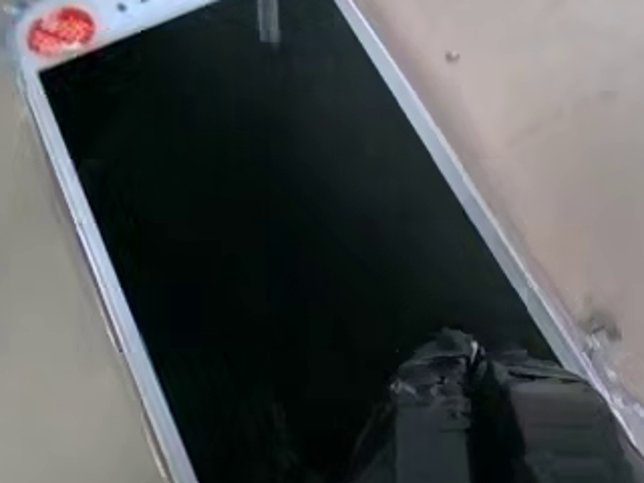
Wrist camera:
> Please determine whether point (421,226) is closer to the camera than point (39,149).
yep
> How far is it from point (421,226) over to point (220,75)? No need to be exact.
~5 centimeters
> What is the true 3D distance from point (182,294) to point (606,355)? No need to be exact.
~6 centimeters
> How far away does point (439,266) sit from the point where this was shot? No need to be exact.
~12 centimeters
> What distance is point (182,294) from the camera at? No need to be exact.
~12 centimeters
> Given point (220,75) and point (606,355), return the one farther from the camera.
point (220,75)
